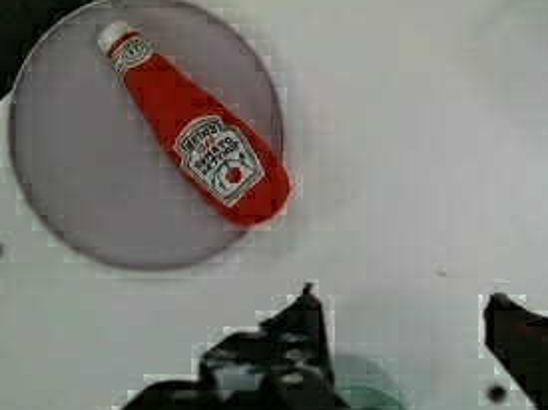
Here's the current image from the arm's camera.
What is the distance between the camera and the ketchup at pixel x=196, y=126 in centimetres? 48.0cm, roughly.
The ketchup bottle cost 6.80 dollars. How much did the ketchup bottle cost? The ketchup bottle cost 6.80 dollars.
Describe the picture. A red Heinz ketchup bottle lies on a round grayish plate on a white surface, with dark gripper fingers and part of a greenish object at the bottom edge.
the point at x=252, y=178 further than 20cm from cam Yes.
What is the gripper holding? The gripper doesn't appear to be holding anything.
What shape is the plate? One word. Round
